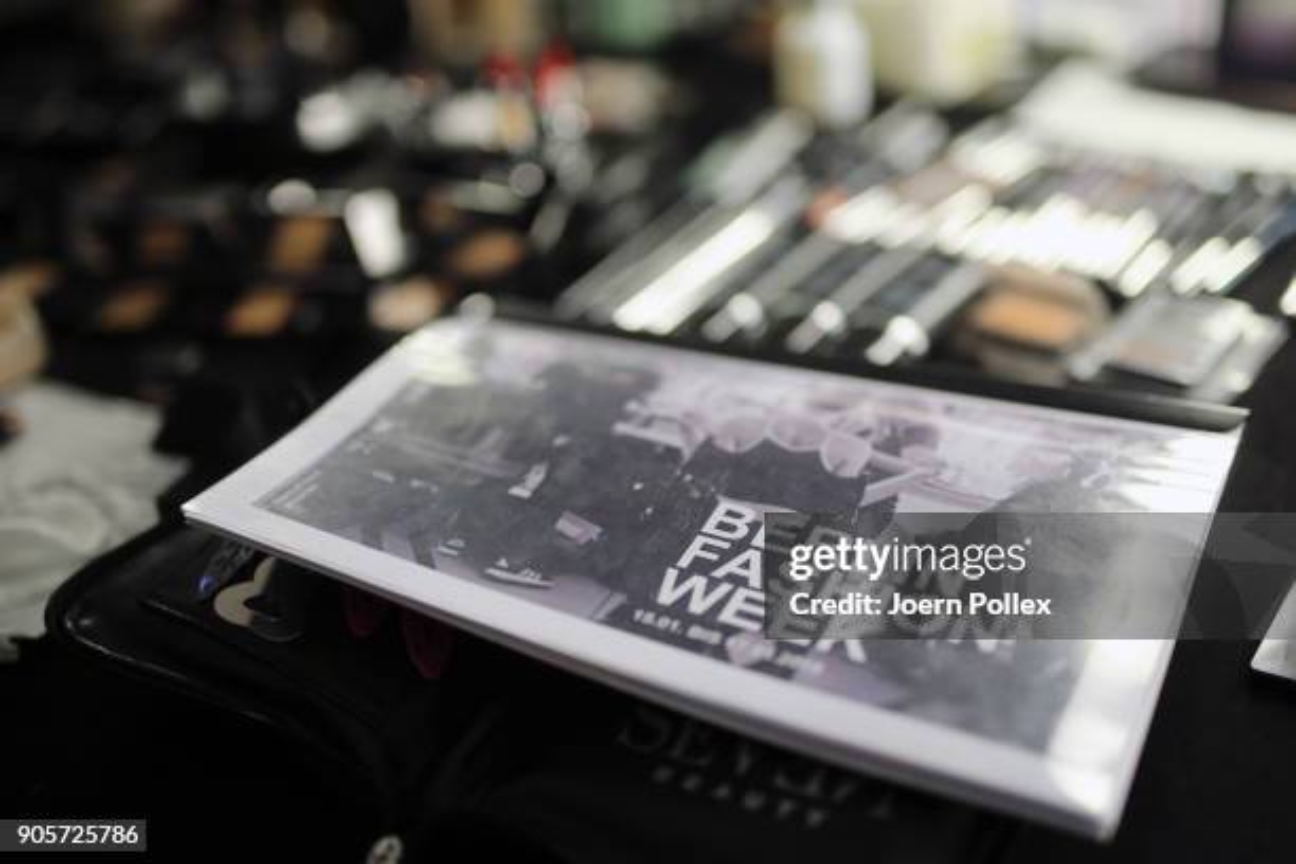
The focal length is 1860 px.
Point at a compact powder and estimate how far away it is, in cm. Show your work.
Position in the image: (1030, 320)
Endpoints: (973, 312), (1087, 329)
Span in the image = sqrt((1087 - 973)^2 + (329 - 312)^2) = 115 px
Real span ≈ 5.5 cm
Distance = focal length * real span / span in the image = 1860 * 5.5 / 115 = 89.0 cm
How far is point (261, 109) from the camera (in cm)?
119.5
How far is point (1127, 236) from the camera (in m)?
0.938
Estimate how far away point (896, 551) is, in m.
0.708
